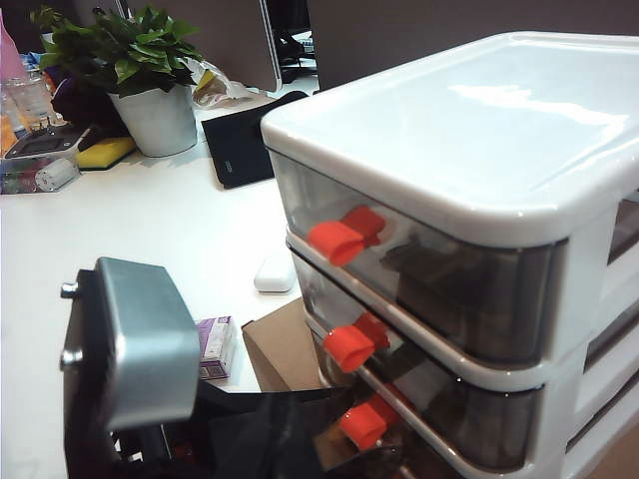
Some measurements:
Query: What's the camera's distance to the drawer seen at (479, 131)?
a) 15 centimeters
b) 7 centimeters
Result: a
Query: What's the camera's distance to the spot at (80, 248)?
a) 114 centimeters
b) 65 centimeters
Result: b
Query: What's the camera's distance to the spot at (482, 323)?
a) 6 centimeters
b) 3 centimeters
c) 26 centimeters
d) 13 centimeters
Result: d
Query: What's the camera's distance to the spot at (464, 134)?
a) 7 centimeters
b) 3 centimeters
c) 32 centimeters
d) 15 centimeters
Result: d
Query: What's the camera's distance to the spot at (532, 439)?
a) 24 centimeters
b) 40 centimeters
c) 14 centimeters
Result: c
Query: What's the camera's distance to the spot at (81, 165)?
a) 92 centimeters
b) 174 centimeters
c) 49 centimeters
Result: a
